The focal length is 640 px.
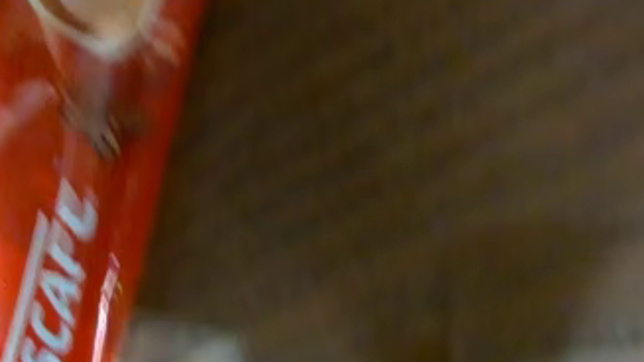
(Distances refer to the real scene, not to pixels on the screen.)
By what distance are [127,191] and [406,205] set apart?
0.124 ft

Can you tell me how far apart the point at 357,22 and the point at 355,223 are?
0.087ft

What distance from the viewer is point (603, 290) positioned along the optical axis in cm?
9.0

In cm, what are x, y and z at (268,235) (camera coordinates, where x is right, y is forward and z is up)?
(-0.8, 9.1, -0.8)

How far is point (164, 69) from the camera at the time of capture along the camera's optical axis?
0.266 feet

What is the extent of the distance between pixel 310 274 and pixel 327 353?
0.042 ft

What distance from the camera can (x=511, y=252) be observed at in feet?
0.294

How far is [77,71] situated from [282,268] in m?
0.039

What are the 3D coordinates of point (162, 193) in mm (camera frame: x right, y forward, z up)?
(-23, 90, -2)

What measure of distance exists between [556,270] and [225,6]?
56mm

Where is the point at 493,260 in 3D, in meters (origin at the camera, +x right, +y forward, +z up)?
(0.023, 0.090, -0.011)

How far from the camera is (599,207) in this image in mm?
88

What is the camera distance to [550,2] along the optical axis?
0.270ft

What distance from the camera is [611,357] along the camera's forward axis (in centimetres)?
9.3

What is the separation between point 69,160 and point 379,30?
4.3cm

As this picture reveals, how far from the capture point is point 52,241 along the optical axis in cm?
8.2

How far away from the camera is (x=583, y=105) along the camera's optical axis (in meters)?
0.085

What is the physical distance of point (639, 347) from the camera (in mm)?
92
